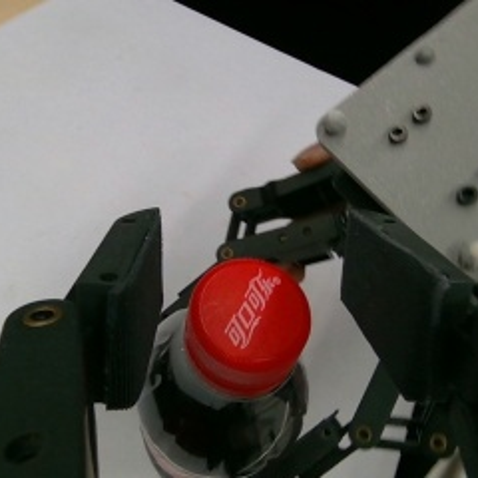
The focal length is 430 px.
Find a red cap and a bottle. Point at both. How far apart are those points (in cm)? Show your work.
Red cap: pixel (247, 333), depth: about 10.9 cm
Bottle: pixel (198, 387), depth: about 12.8 cm
Difference across the image: about 2.4 cm
Depth difference = 12.8 - 10.9 = 1.9 cm
Distance = sqrt(difference across the image^2 + depth difference^2) = sqrt(2.4^2 + 1.9^2) = 3.1 cm
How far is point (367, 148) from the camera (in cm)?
11.6
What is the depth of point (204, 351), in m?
0.11
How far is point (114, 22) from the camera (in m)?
0.47
